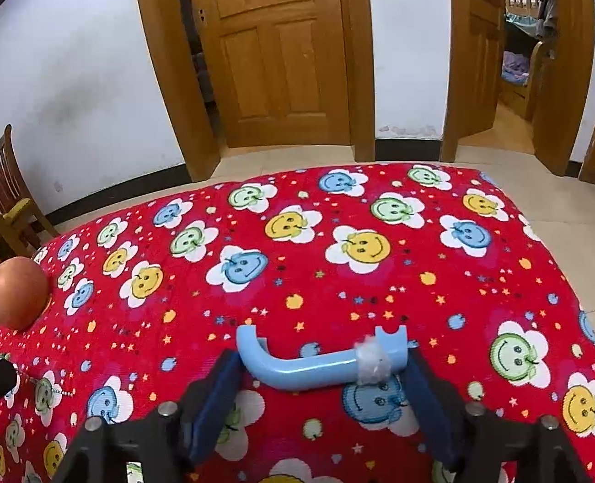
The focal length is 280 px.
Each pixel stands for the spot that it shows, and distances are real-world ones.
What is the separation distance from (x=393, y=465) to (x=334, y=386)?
0.043m

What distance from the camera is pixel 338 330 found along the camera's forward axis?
0.126 m

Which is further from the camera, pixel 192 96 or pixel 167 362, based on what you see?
pixel 192 96

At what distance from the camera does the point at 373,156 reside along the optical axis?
4.395ft

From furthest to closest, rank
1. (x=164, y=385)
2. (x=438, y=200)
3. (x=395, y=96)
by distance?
(x=395, y=96) → (x=438, y=200) → (x=164, y=385)

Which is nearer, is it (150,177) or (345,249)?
(345,249)

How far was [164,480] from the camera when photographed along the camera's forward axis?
40 mm

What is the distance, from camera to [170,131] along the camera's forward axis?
49.99 inches

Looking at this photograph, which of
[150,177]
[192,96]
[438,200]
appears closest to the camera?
[438,200]

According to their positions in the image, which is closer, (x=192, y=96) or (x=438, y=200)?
(x=438, y=200)

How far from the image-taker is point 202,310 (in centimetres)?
14.6

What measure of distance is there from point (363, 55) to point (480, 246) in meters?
1.182

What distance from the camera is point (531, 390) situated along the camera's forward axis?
81 millimetres

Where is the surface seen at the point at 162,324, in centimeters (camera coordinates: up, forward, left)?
(-4.4, 14.2, 7.8)

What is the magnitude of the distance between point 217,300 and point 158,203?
14.7 centimetres

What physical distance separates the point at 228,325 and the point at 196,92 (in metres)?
1.543

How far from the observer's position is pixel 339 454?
0.084 metres

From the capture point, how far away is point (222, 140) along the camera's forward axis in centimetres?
173.6

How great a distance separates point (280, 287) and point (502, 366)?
12.2 cm

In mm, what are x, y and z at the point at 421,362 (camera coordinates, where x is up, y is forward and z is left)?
(-44, 89, -46)

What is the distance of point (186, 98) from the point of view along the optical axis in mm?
1224

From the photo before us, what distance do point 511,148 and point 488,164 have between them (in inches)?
18.15

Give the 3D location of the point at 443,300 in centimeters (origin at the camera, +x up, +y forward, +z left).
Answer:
(-2.9, 12.7, -7.5)
